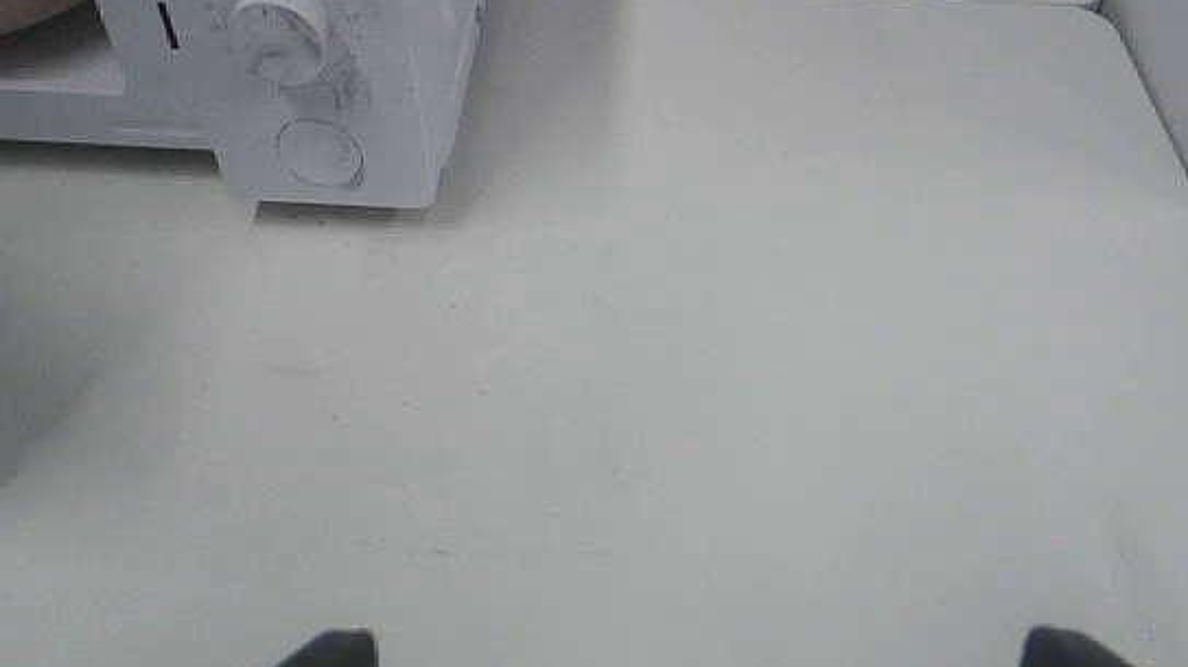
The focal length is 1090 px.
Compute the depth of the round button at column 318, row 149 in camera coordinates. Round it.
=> 19 inches from the camera.
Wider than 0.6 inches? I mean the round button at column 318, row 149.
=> Yes.
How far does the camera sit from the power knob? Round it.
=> Depth: 16 inches.
